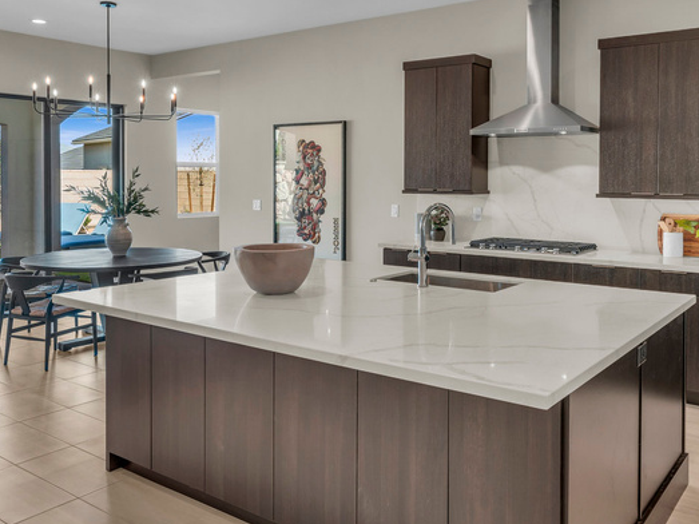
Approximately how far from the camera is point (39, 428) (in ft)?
12.8

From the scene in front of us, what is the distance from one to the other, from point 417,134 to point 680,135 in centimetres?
200

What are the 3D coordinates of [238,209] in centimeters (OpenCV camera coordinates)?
(-115, -58, 716)

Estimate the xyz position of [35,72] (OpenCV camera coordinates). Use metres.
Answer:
(-3.13, -1.92, 6.81)

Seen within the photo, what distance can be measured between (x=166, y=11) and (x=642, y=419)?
16.3ft

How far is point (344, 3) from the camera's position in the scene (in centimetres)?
530

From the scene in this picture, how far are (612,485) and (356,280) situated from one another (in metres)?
1.50

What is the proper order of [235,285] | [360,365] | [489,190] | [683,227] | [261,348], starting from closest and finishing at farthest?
[360,365]
[261,348]
[235,285]
[683,227]
[489,190]

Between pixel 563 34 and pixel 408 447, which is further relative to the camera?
pixel 563 34

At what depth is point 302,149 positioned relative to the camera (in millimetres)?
6416

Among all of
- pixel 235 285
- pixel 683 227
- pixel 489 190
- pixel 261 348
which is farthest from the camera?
pixel 489 190

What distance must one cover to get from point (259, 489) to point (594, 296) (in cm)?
152

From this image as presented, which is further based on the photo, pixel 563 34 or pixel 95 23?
pixel 95 23

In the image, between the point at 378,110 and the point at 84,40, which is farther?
the point at 84,40

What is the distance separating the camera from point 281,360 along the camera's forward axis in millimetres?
2498

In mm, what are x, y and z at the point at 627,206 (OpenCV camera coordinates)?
(1956, -391, 4553)

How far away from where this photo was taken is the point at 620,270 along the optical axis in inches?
161

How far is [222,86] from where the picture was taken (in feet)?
23.3

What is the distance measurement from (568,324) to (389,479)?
779mm

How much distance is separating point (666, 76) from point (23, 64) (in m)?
5.93

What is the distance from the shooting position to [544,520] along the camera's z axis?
191 cm

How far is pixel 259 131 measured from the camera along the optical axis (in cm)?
683

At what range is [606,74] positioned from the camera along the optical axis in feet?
14.4
